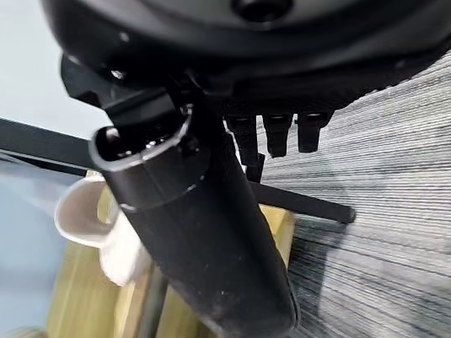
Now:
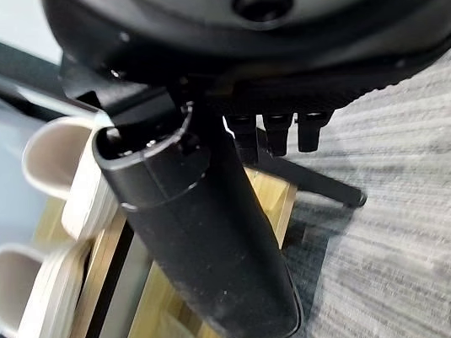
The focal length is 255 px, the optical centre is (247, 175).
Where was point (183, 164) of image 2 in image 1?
on the gripper
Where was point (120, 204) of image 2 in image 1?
on the gripper
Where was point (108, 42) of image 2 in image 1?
on the gripper
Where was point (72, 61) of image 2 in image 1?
on the gripper
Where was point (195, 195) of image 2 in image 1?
on the gripper
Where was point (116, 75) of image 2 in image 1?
on the gripper
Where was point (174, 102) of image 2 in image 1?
on the gripper
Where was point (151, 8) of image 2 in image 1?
on the gripper
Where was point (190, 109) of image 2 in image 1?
on the gripper
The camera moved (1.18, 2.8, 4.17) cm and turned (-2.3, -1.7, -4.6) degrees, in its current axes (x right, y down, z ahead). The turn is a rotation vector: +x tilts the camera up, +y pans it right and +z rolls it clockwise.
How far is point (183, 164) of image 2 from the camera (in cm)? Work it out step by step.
In image 1: it moves with the camera, so can't triangulate
Depth by eye: about 5.8 cm
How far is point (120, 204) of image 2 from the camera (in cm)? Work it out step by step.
In image 1: it moves with the camera, so can't triangulate
Depth by eye: about 6.1 cm
